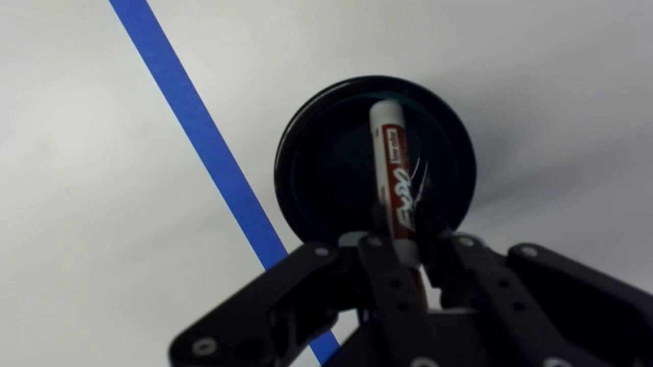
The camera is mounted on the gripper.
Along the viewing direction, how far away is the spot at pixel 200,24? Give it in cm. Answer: 25.8 cm
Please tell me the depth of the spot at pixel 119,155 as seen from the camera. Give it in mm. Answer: 282 mm
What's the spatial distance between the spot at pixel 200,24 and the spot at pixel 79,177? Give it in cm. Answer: 15.0 cm
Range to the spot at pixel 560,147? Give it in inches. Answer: 10.8 in
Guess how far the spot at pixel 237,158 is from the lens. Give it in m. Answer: 0.281 m
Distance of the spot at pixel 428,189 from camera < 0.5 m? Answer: yes
